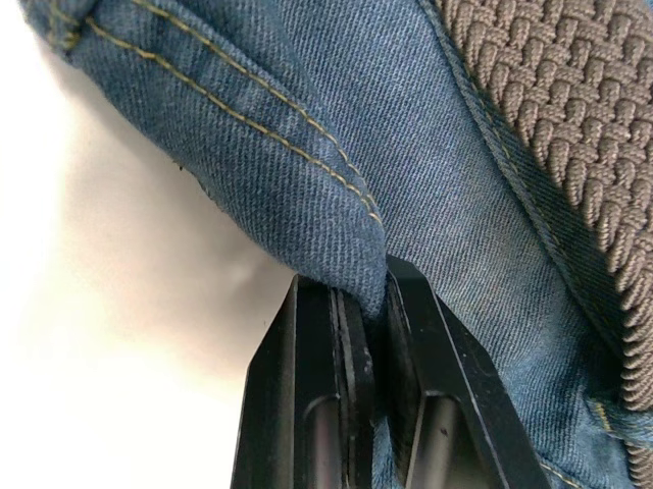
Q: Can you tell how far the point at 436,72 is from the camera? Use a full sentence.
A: From the lens, the point at 436,72 is about 3.4 inches away.
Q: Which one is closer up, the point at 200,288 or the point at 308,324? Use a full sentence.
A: In the comparison between the point at 200,288 and the point at 308,324, the closer to the camera is the point at 308,324.
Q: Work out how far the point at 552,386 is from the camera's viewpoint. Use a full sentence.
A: The point at 552,386 appears at a camera distance of 4.5 inches.
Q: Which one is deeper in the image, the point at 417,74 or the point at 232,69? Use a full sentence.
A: Measured from the camera, the farther of the point at 232,69 and the point at 417,74 is the point at 417,74.
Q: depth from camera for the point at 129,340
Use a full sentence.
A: The camera sees the point at 129,340 at a depth of 4.0 inches.
